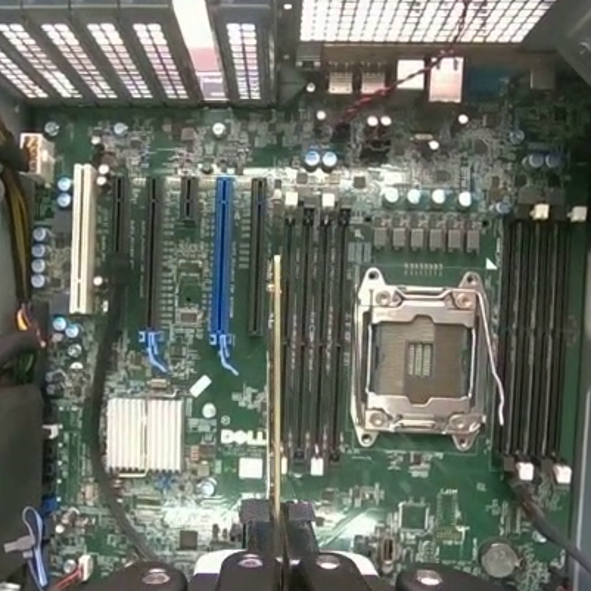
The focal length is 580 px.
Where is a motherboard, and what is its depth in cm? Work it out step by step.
Pixel: (351, 326)
Opposite edges: (53, 317), (577, 338)
Size in pixels = √((577 - 53)² + (338 - 317)²) = 524 px
True size ≈ 30.3 cm
Depth = focal length · true size / size in pixels = 580 · 30.3 / 524 = 33.5 cm
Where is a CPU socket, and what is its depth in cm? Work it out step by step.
Pixel: (419, 355)
Opposite edges: (417, 432), (424, 286)
Size in pixels = √((424 - 417)² + (432 - 286)²) = 146 px
True size ≈ 8.3 cm
Depth = focal length · true size / size in pixels = 580 · 8.3 / 146 = 33.0 cm
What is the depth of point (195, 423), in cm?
34.5
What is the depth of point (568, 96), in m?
0.327
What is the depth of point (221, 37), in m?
0.256
